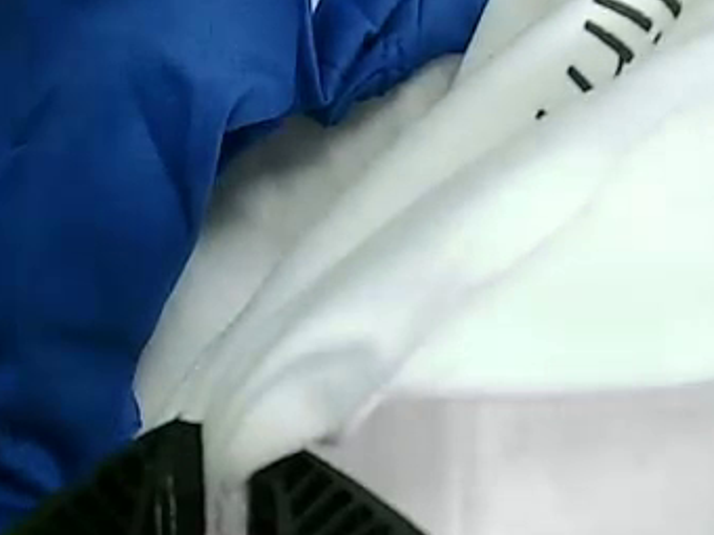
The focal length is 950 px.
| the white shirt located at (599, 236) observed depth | 0.181 metres |
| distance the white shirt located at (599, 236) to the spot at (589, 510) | 0.067 metres |
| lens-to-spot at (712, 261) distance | 0.187 metres |
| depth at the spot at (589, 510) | 0.212 metres |
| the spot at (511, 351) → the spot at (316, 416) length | 0.054 metres |
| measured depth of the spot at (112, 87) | 0.187 metres |
